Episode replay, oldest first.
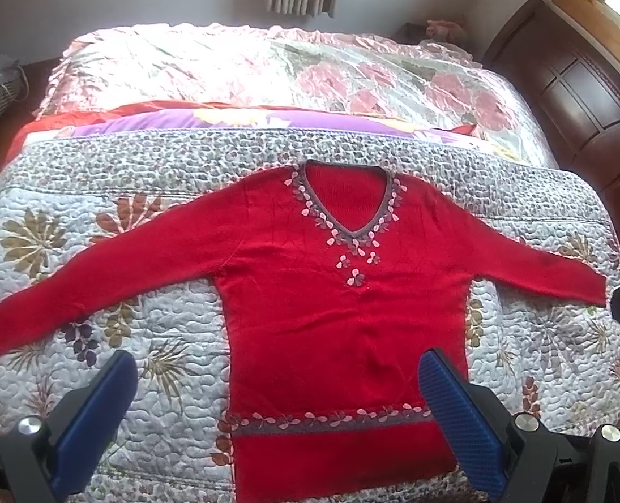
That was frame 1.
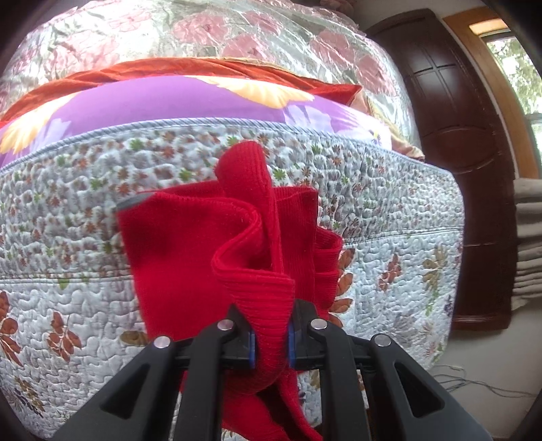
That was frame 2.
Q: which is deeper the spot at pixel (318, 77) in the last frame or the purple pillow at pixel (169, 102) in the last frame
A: the spot at pixel (318, 77) in the last frame
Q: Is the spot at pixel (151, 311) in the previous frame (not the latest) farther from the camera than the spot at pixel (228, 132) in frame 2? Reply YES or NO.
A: YES
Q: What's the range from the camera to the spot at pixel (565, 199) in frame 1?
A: 70.2 centimetres
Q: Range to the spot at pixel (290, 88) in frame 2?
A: 24.0 centimetres
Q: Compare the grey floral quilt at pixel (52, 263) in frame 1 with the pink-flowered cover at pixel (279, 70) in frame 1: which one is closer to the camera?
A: the grey floral quilt
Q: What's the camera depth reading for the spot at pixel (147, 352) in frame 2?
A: 5.6 centimetres
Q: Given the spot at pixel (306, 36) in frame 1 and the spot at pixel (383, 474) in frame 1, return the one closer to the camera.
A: the spot at pixel (383, 474) in frame 1
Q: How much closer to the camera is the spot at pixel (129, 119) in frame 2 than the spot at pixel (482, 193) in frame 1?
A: 53.3 centimetres
